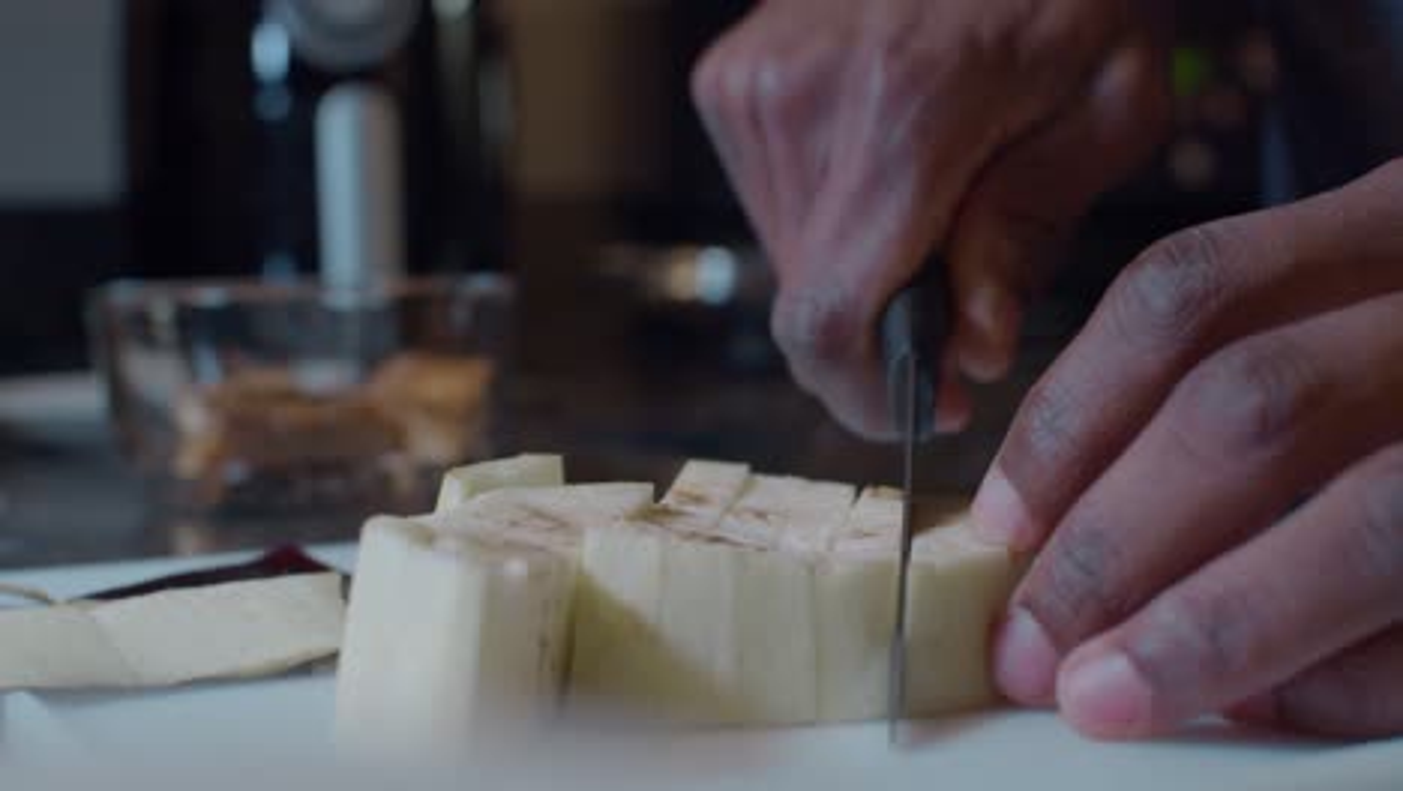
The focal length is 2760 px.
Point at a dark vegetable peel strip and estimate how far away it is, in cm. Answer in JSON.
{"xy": [223, 573], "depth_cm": 39.2}
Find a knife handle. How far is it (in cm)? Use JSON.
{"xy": [918, 340], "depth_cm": 43.6}
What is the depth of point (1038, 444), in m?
0.364
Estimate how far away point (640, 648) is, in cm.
35.1
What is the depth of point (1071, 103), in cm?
50.2
